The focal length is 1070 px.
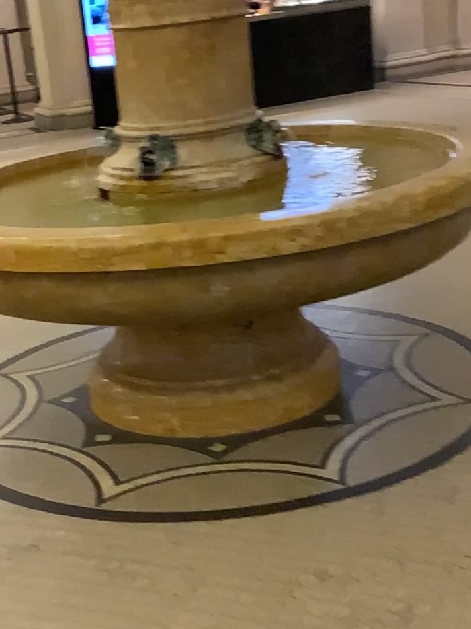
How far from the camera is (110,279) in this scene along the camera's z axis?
8.91 ft

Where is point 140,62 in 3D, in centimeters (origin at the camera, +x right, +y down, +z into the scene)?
(-30, -79, 332)

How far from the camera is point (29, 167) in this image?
13.7 feet

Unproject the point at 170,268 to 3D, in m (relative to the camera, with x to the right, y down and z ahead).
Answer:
(-0.16, -0.11, 2.68)

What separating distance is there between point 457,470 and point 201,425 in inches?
30.8

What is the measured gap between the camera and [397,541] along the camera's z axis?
2696 mm

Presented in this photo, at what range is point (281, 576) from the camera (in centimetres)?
258

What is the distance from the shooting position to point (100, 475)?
3.17m

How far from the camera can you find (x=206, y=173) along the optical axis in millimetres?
3332

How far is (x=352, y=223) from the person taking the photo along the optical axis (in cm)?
278

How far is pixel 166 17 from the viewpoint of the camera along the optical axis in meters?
3.23

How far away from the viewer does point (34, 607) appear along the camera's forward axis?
2.53 meters

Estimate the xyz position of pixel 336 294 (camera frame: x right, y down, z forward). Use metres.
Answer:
(0.27, -0.05, 2.89)
